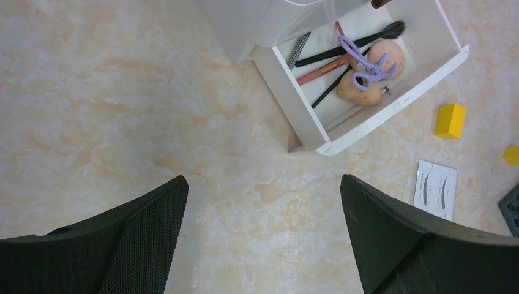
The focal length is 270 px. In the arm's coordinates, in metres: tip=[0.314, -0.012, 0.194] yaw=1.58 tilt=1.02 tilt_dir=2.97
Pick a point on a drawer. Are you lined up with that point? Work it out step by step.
Drawer: pixel (316, 125)
Spot straight below the gripper: (221, 180)
Error right in the image ~ 0.086 m
Error up in the image ~ 0.057 m
Image right, in the arm's axes = (cos(yaw), sin(yaw)) = (cos(1.58), sin(1.58)) = (-0.009, 1.000)
Image up, in the arm's axes = (-sin(yaw), cos(yaw)) = (-1.000, -0.009)
Move = error right * image right + error up * image up = 0.086 * (-0.009, 1.000) + 0.057 * (-1.000, -0.009) = (-0.058, 0.085) m
Target = tip + move = (0.314, -0.012) + (-0.058, 0.085) = (0.256, 0.073) m
Length of the move = sqrt((-0.058)**2 + 0.085**2) = 0.103 m
Lined up (within 0.02 m)? 0.103 >= 0.02, so no
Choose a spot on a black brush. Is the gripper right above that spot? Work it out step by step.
Black brush: pixel (392, 32)
Spot straight below the gripper: (221, 180)
Error right in the image ~ 0.228 m
Error up in the image ~ 0.209 m
Image right, in the arm's axes = (cos(yaw), sin(yaw)) = (cos(1.58), sin(1.58)) = (-0.009, 1.000)
Image up, in the arm's axes = (-sin(yaw), cos(yaw)) = (-1.000, -0.009)
Move = error right * image right + error up * image up = 0.228 * (-0.009, 1.000) + 0.209 * (-1.000, -0.009) = (-0.211, 0.226) m
Target = tip + move = (0.314, -0.012) + (-0.211, 0.226) = (0.103, 0.214) m
Length of the move = sqrt((-0.211)**2 + 0.226**2) = 0.309 m
Lined up (within 0.02 m)? 0.309 >= 0.02, so no
